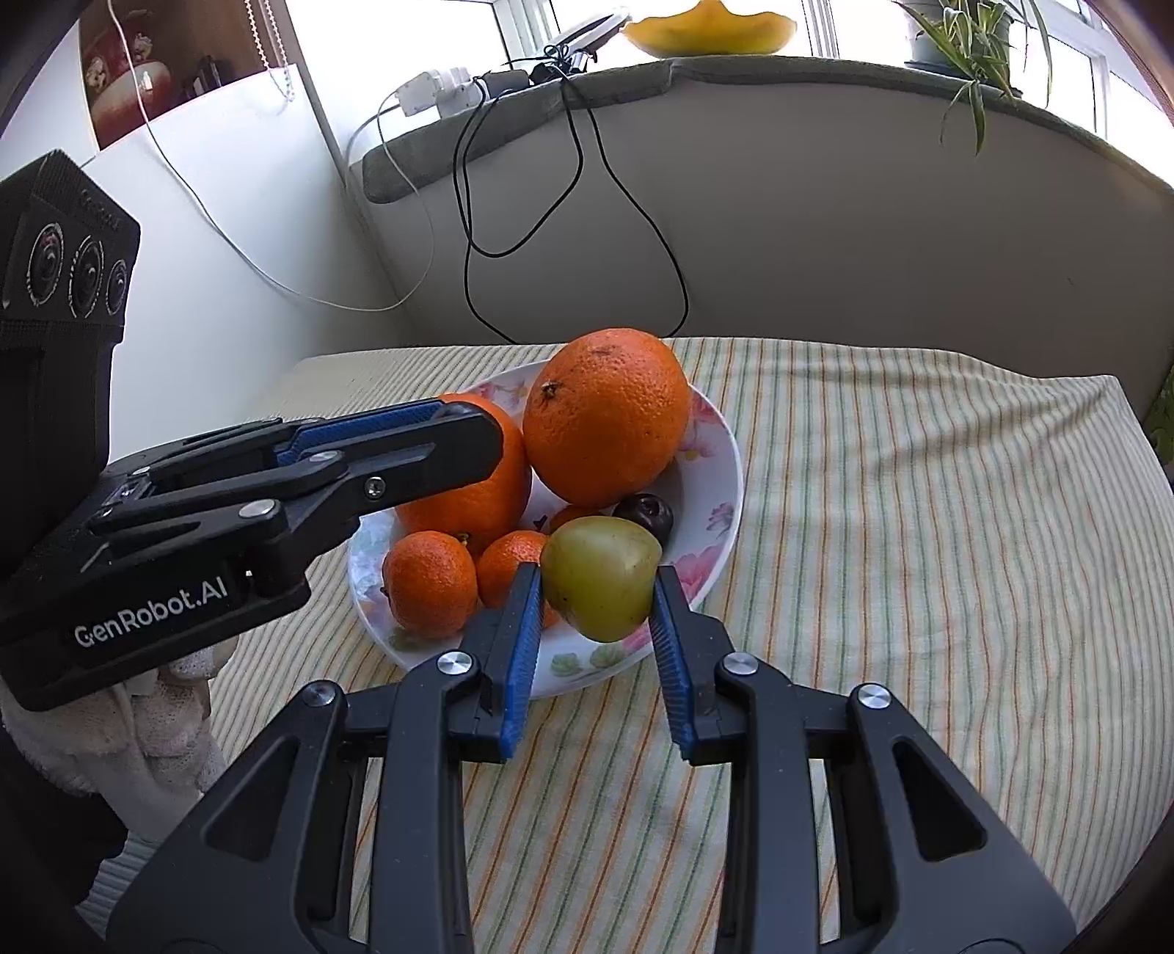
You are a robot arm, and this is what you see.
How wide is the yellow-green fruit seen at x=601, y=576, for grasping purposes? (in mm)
About 29 millimetres, judging by the image.
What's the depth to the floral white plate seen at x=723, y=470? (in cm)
The camera is 16.9 centimetres from the floral white plate seen at x=723, y=470.
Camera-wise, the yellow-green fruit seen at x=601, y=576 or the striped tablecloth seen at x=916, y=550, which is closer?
The yellow-green fruit, by the look of it.
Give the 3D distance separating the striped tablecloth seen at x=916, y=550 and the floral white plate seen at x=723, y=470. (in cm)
approx 9.4 centimetres
